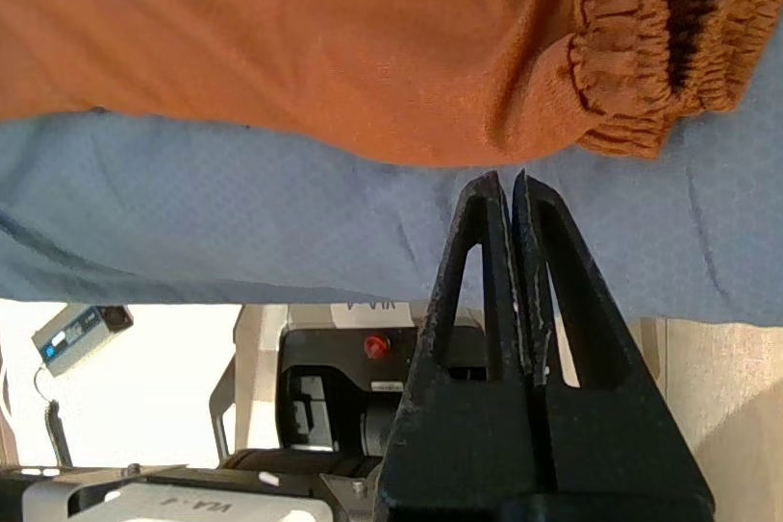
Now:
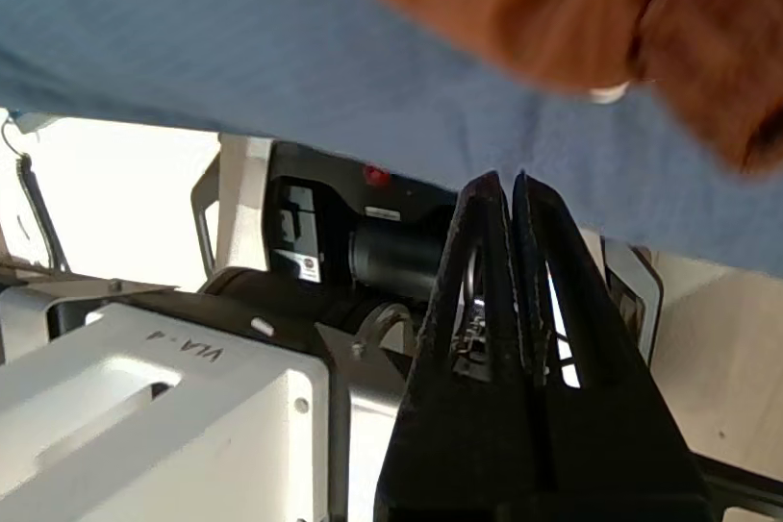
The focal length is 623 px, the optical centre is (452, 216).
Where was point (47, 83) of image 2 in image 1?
[85, 274]
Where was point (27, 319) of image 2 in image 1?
[49, 508]
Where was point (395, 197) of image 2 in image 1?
[396, 367]
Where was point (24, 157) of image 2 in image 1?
[52, 403]
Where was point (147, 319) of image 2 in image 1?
[162, 491]
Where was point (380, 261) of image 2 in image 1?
[391, 438]
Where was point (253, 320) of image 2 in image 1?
[260, 474]
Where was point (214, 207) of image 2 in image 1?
[231, 410]
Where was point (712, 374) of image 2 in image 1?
out of view
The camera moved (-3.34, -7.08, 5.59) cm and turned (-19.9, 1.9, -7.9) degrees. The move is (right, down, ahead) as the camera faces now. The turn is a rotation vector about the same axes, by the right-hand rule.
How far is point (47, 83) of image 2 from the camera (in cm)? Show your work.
In image 1: (85, 274)
Lens distortion: small
Without the rotation = (85, 274) rotated by (19.9, -1.9, 7.9) degrees = (50, -4)
Parallax in y = -4 - 83 = -87 px
Pixels from centre = -4 - 216 = -220 px
Depth = (focal length * move down - pixels from centre * move ahead) / parallax = (623 * (-7.08) - (-220) * 5.59) / (-87) = (-4410.84 - (-1229.8)) / (-87) = -3181.04 / (-87) = 36.6 cm
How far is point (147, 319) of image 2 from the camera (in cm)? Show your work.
In image 1: (162, 491)
Lens distortion: small
Without the rotation = (162, 491) rotated by (19.9, -1.9, 7.9) degrees = (140, 222)
Parallax in y = 222 - 319 = -97 px
Pixels from centre = 222 - 216 = 6 px
Depth = (focal length * move down - pixels from centre * move ahead) / parallax = (623 * (-7.08) - 6 * 5.59) / (-97) = (-4410.84 - 33.54) / (-97) = -4444.38 / (-97) = 45.8 cm
